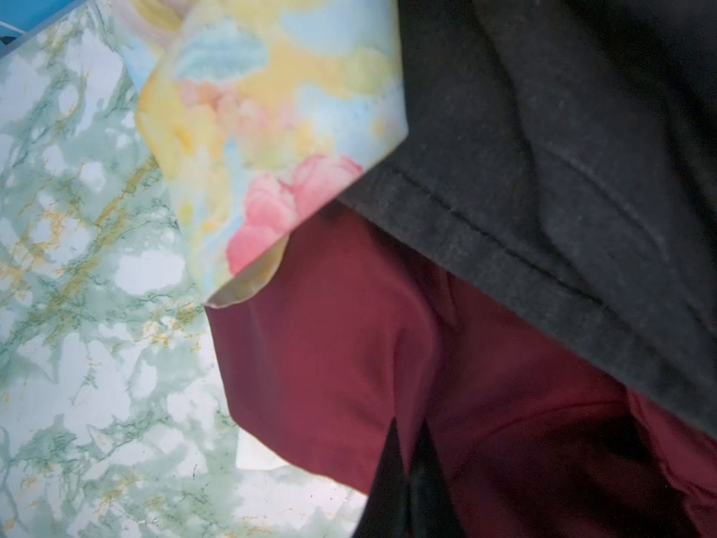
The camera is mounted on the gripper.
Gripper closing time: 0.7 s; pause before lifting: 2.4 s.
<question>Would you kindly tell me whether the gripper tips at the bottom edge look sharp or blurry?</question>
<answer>They look blurry.</answer>
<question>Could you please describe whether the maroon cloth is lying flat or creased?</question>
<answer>The maroon cloth is creased and folded rather than lying fully flat.</answer>
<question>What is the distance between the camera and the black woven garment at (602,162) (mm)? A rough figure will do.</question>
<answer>58 mm</answer>
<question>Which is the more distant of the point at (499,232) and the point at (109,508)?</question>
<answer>The point at (109,508)</answer>
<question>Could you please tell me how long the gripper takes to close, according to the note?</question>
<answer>0.7 s</answer>
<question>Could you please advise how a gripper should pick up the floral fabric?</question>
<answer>Pinch a loose edge gently and lift it slowly, so the cloth beneath isn't dragged along.</answer>
